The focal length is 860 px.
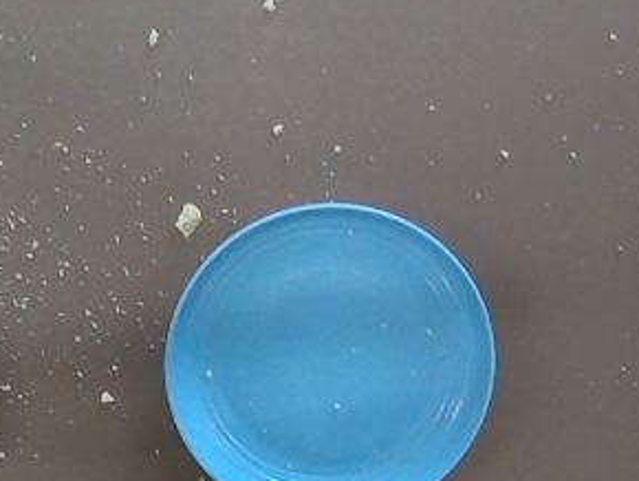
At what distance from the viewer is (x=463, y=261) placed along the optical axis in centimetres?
53.1

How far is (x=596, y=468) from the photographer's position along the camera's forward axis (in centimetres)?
55.2

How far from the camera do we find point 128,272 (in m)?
0.517

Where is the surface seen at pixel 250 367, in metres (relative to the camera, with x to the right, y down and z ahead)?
(-0.043, 0.079, 0.523)

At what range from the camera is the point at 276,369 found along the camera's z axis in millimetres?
524

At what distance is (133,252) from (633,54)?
1.054ft

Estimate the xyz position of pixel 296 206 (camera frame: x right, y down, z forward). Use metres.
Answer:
(-0.014, -0.020, 0.520)

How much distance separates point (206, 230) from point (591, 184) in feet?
0.777

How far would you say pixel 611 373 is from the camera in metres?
0.545

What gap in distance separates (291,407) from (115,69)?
22.7 centimetres

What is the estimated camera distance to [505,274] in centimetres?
53.4

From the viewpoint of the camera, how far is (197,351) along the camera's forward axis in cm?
51.4

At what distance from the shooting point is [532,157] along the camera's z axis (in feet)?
1.729

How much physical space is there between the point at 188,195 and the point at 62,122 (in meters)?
0.083

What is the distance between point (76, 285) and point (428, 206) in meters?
0.219

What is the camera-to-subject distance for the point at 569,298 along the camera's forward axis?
0.538 m

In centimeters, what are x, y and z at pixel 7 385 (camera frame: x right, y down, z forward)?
(-19.3, 8.9, 51.8)

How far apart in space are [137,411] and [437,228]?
218 mm
